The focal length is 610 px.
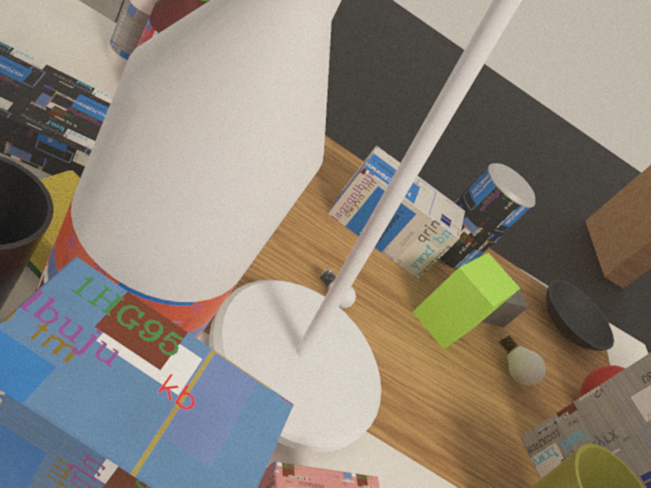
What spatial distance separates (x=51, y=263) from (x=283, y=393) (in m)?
0.209

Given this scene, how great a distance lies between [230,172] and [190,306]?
83 mm

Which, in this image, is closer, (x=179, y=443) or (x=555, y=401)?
(x=179, y=443)

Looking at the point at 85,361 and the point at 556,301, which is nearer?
the point at 85,361

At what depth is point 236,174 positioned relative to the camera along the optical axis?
22.3cm

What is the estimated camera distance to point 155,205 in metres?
0.235

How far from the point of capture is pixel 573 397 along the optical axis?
68.1 centimetres

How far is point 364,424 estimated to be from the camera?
1.537ft

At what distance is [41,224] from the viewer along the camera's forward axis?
0.333 m

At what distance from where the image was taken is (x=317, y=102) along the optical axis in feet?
0.769

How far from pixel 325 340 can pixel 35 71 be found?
0.329 m

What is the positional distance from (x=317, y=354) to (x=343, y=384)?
31 millimetres

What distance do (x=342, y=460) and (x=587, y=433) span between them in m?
0.227

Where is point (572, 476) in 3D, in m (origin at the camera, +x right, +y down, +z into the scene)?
(0.173, 0.163, 0.427)

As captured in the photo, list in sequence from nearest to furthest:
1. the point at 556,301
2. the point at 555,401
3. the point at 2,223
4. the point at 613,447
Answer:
the point at 2,223
the point at 613,447
the point at 555,401
the point at 556,301

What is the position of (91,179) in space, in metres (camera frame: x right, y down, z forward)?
(-0.097, -0.027, 0.253)

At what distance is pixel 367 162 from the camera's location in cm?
63.2

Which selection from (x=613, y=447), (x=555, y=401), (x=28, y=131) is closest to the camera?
(x=28, y=131)

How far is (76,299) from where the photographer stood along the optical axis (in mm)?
223

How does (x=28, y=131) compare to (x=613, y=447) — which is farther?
(x=613, y=447)

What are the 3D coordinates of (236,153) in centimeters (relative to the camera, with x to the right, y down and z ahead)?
(-3.2, -3.3, 22.0)

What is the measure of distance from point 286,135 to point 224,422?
108mm

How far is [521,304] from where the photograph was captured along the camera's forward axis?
0.669 meters
